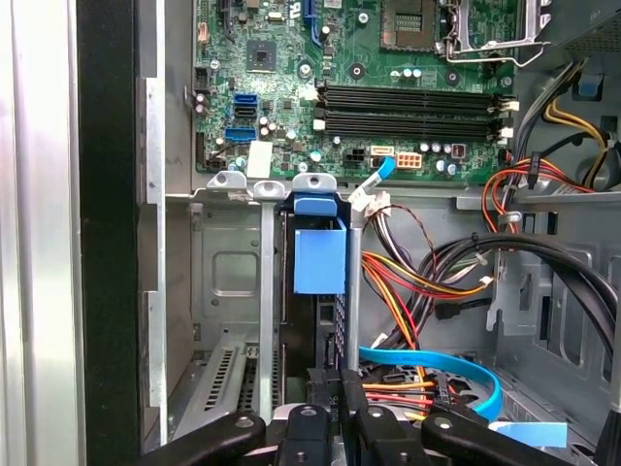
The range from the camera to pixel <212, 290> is 31 cm.
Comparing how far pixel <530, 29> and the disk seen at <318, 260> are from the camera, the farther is pixel <530, 29>.
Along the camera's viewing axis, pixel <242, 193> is 17 cm out.
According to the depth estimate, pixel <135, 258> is 13 cm from the camera.
